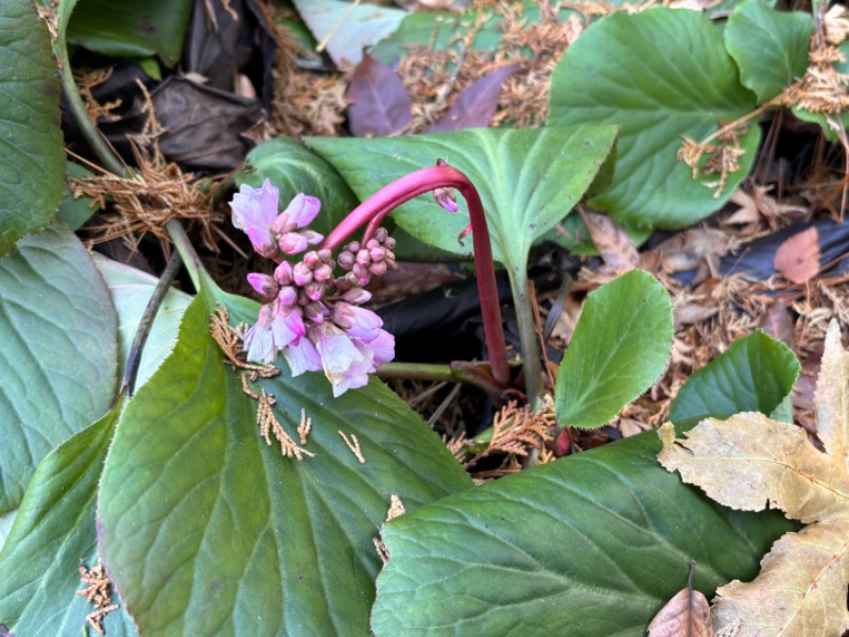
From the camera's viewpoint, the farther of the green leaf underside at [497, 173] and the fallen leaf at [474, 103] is the fallen leaf.
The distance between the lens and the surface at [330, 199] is 18.3 in.
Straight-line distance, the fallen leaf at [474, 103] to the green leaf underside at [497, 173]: 3.9 in.
